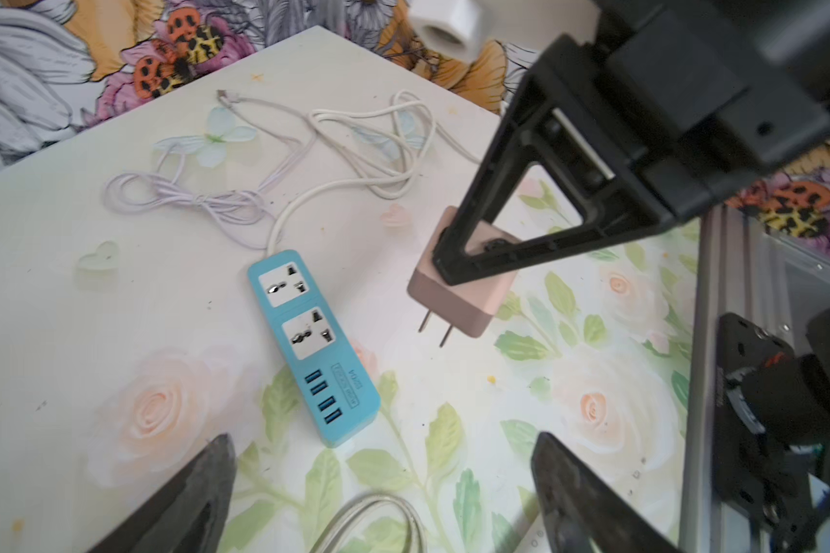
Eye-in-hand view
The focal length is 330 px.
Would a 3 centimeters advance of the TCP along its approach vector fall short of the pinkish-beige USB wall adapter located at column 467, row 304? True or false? true
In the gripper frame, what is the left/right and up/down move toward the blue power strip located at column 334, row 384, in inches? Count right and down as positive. (-1.6, 3.9)
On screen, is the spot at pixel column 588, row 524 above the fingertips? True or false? false
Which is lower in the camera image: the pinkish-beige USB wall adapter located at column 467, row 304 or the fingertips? the fingertips
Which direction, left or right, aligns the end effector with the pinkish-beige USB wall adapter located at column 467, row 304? right
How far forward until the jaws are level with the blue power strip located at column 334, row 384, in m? 0.124
